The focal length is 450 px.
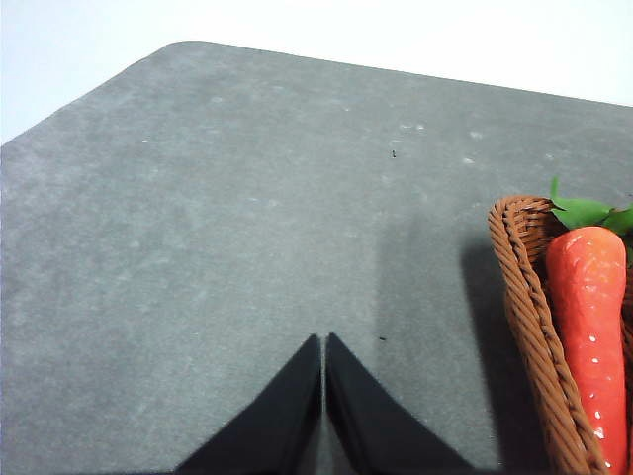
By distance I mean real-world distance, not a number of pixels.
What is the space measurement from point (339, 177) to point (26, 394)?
28.9cm

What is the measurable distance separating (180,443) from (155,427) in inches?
0.61

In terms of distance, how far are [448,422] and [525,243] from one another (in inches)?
4.94

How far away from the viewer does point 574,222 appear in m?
0.277

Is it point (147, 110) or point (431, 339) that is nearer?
point (431, 339)

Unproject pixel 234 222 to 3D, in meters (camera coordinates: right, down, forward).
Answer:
(-0.074, -0.012, 0.351)

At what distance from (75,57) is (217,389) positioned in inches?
27.95

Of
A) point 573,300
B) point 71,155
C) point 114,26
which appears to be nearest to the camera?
point 573,300

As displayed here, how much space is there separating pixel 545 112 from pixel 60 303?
62.1cm

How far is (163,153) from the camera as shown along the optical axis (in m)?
0.419

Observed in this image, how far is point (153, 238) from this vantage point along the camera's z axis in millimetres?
324

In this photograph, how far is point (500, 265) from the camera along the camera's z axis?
0.812 feet

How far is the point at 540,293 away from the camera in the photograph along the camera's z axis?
0.221 metres

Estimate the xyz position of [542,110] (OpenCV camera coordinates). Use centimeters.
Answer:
(30.0, -17.8, 63.5)

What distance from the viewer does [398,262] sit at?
334mm

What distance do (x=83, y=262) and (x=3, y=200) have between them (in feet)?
0.337

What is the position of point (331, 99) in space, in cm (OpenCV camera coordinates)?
(0.3, -17.7, 58.0)

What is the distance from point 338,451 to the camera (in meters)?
0.091

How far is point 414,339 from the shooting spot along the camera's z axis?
27.8 centimetres

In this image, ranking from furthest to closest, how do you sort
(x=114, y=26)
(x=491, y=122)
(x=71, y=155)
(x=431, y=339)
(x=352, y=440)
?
(x=114, y=26) > (x=491, y=122) > (x=71, y=155) > (x=431, y=339) > (x=352, y=440)

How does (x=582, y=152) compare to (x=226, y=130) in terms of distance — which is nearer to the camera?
(x=226, y=130)

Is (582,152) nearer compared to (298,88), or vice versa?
(582,152)

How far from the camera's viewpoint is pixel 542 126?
0.586m
